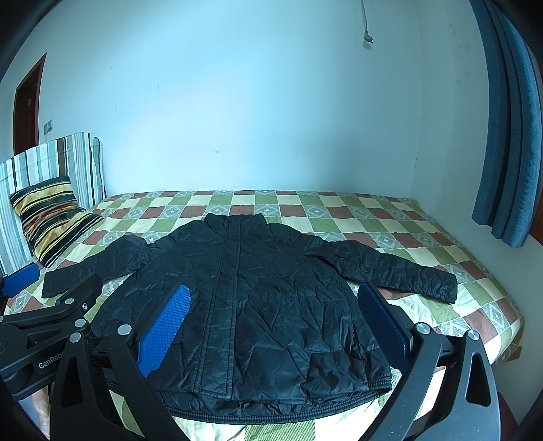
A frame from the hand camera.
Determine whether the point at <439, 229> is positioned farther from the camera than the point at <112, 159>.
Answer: no
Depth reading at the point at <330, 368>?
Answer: 24.5 cm
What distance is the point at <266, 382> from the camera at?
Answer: 22.4 cm
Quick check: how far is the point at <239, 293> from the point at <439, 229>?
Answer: 88.4 cm
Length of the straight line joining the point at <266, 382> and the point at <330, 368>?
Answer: 9.4 cm
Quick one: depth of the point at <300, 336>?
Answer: 30.2 cm
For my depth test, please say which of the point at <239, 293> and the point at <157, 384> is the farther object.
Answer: the point at <239, 293>
